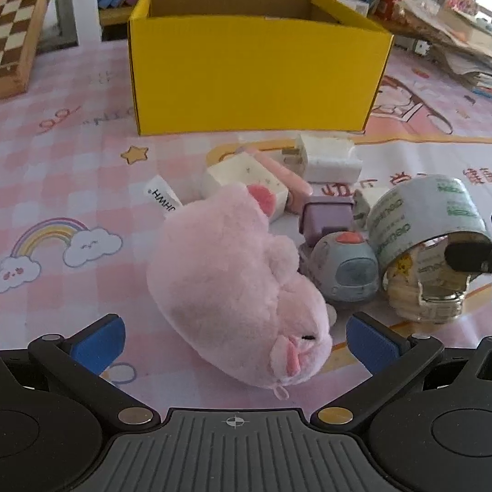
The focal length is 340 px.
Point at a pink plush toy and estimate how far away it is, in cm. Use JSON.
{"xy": [224, 280], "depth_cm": 14.6}
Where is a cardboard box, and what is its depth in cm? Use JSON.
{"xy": [247, 57], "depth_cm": 26.5}
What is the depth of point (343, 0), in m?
0.545
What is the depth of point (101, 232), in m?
0.239
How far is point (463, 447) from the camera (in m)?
0.043
